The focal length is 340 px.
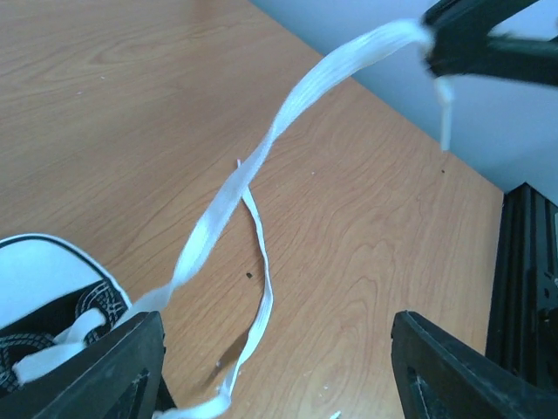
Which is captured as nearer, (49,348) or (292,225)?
(49,348)

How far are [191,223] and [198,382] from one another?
0.419ft

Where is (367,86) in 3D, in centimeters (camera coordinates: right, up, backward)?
(17.6, 23.8, -64.9)

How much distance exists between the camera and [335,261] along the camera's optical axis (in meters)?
0.335

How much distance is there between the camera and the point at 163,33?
444mm

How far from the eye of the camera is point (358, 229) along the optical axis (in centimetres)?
37.4

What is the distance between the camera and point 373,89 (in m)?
0.647

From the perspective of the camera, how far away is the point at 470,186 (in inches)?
20.73

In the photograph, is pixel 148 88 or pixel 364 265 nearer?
pixel 364 265

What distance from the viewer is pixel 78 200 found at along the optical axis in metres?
0.269

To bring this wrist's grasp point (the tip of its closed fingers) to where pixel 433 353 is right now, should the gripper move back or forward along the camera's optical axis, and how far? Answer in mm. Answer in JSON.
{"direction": "back", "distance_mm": 19}

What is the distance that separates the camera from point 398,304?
0.334m

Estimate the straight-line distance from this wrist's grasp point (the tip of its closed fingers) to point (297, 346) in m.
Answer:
0.189

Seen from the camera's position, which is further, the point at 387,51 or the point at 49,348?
the point at 49,348

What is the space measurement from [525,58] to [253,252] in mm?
240

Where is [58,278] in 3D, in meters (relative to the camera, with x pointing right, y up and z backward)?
(-0.124, -0.039, -0.193)

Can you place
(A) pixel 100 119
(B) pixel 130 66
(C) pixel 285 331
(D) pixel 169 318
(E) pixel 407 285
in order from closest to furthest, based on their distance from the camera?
1. (D) pixel 169 318
2. (C) pixel 285 331
3. (A) pixel 100 119
4. (E) pixel 407 285
5. (B) pixel 130 66

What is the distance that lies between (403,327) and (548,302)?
1.470ft

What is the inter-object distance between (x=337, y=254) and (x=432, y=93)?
41.8 cm

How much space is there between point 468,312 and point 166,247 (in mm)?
320

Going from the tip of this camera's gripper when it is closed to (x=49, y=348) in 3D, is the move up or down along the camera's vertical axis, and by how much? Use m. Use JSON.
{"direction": "down", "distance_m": 0.033}

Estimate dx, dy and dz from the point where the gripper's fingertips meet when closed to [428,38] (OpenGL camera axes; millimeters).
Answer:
(44, 85, -4)

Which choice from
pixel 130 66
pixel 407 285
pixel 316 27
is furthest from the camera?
pixel 316 27

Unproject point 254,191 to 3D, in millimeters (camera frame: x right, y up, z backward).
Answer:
(-22, 20, -347)

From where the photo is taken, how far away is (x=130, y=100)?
35.4 cm

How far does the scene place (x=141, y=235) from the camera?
0.273m

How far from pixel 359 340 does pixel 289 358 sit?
0.231 feet
